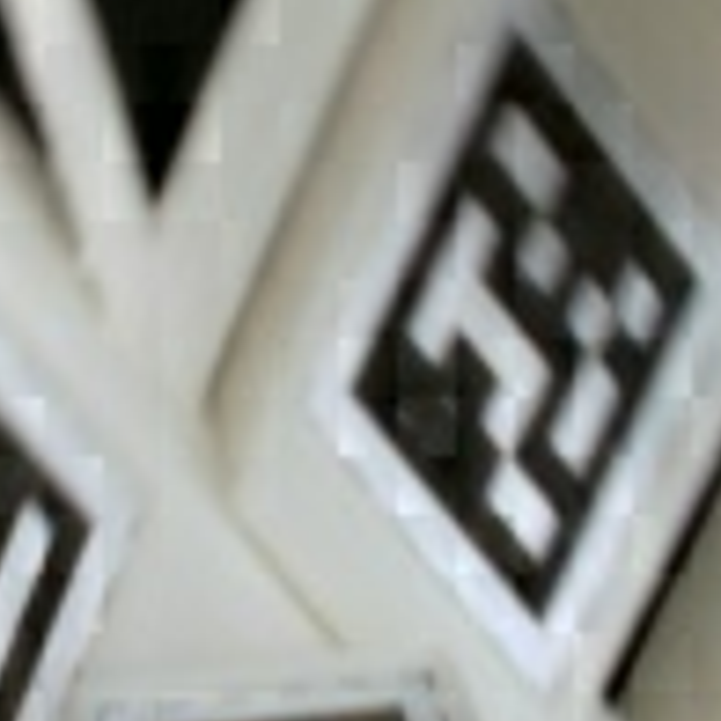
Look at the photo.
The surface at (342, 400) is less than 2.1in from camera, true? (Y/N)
N

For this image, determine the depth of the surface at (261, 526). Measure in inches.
3.6in

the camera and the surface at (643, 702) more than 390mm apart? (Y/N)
N

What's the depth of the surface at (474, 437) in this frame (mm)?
94mm

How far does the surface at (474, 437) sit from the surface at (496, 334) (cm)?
0.5cm

